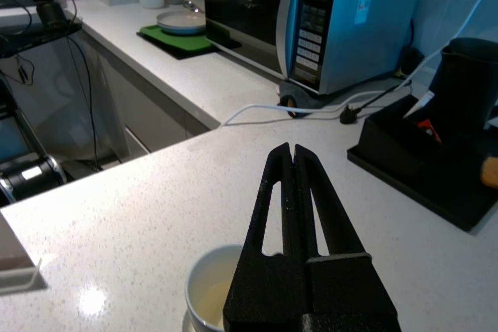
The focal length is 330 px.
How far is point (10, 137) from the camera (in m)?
1.406
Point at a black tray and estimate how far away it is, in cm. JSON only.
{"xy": [428, 169], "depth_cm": 53.4}
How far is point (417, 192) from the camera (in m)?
0.531
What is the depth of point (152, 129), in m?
1.148
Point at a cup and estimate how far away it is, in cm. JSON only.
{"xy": [209, 279], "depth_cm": 30.9}
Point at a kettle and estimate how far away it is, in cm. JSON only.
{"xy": [477, 64], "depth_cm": 57.1}
